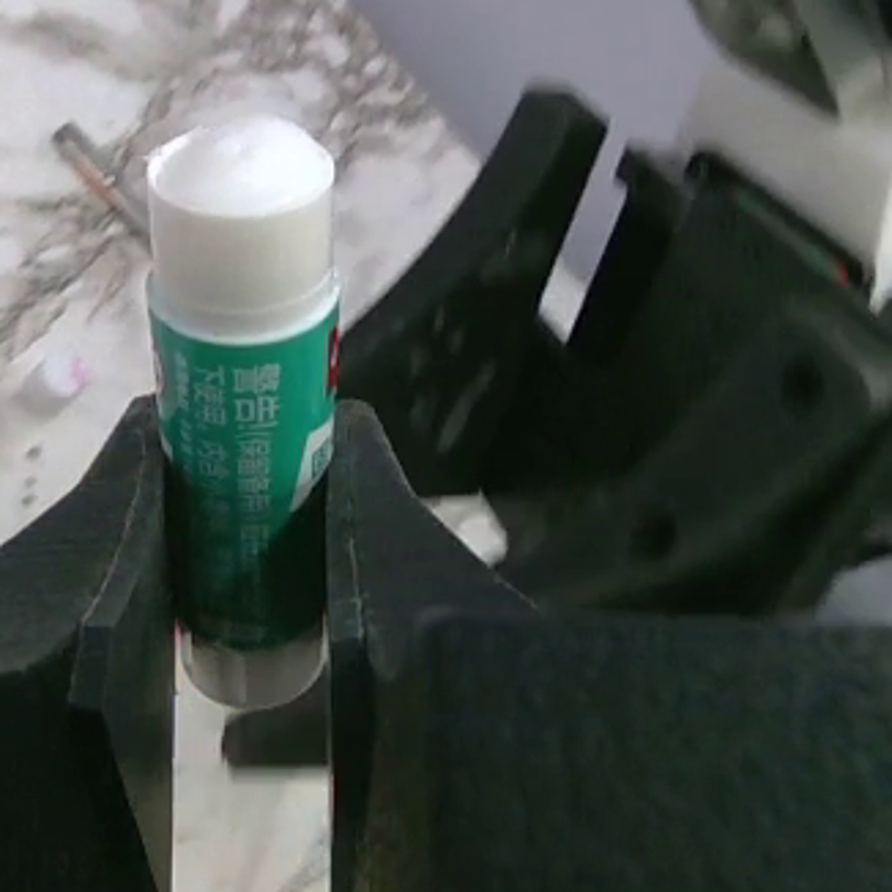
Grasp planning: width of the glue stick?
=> 0.7 inches.
